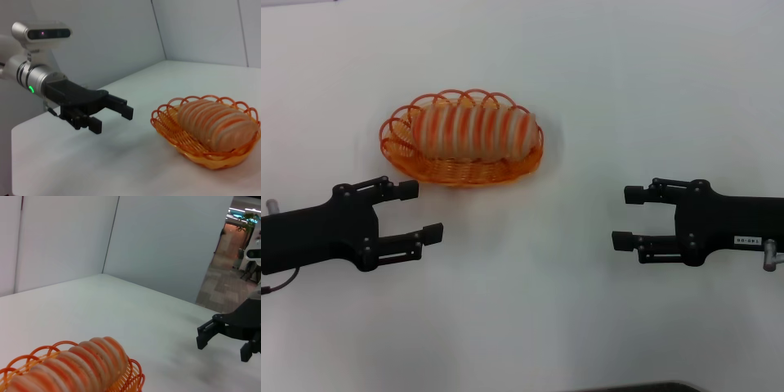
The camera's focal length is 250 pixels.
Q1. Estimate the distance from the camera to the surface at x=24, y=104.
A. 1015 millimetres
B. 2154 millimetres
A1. A

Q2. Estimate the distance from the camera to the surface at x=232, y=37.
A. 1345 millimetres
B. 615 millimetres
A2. B

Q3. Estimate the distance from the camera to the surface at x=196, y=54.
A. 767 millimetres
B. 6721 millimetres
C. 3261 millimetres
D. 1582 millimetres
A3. A

